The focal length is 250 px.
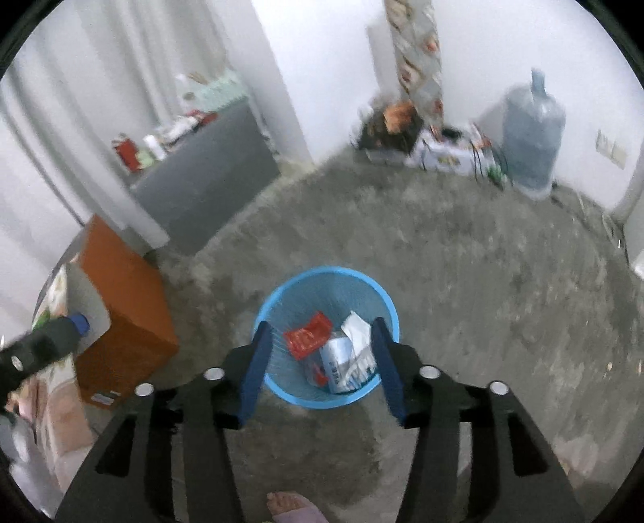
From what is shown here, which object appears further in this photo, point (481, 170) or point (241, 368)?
point (481, 170)

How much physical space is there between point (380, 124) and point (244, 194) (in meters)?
0.629

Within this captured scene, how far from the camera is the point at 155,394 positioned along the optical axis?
6.2 cm

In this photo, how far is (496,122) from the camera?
0.711m

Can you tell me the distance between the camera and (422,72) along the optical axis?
68.1 cm

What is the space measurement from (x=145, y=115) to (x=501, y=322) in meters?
1.532

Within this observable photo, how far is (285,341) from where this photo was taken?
492 millimetres

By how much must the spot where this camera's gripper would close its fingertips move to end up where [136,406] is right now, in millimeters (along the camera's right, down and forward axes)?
(-60, 9, -75)

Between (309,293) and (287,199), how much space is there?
0.603 meters

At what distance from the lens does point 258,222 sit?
956 mm

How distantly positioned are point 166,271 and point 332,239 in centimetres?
75.6

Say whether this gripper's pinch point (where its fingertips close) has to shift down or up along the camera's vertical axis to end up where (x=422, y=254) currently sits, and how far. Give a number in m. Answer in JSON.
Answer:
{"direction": "up", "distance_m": 0.071}

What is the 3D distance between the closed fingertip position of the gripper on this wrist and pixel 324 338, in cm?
37.5

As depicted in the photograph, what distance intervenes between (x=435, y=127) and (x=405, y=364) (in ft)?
3.597

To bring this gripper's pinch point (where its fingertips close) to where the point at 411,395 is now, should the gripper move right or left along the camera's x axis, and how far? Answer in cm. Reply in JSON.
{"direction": "right", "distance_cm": 3.0}

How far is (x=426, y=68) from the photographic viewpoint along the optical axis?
0.659 m

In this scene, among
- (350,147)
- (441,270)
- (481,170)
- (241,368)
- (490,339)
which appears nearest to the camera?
(241,368)

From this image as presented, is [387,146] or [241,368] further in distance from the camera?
[387,146]

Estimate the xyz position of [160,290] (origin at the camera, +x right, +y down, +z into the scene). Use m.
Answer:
(-0.655, 0.099, 0.870)

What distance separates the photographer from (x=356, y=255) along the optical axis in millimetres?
736

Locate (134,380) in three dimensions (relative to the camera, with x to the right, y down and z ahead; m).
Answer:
(-0.657, 0.407, 0.627)

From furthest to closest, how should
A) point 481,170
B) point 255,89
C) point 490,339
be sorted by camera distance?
point 255,89 → point 481,170 → point 490,339

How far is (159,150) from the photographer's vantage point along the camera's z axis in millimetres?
674

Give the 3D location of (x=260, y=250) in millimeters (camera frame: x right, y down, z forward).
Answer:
(-210, -57, 861)

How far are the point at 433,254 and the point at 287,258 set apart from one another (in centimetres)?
45.7

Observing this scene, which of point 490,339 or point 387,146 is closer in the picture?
point 490,339

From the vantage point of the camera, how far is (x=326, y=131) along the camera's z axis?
40.10 inches
